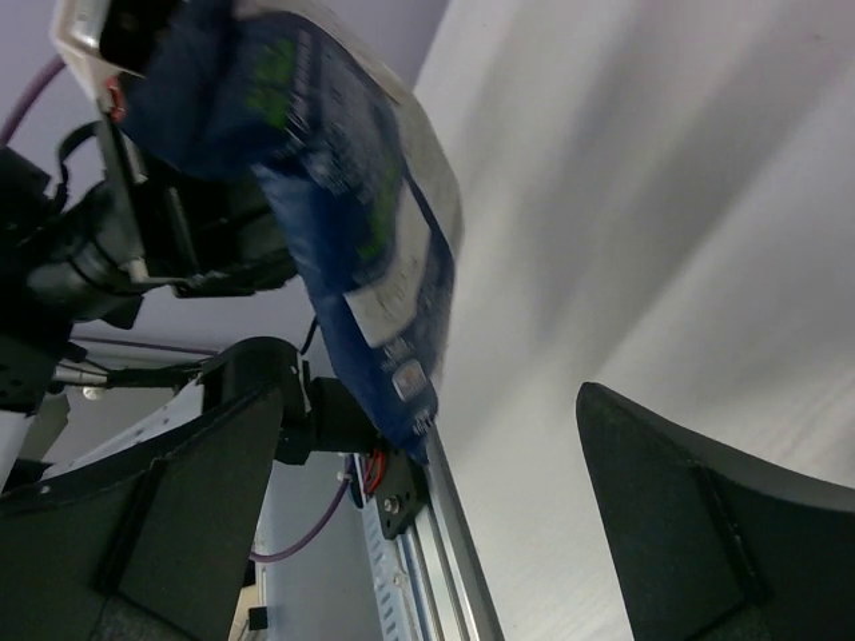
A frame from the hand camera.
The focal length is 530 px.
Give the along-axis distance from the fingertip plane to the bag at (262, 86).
Roughly 4.0 centimetres.
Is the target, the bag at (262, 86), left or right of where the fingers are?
Easy: left.
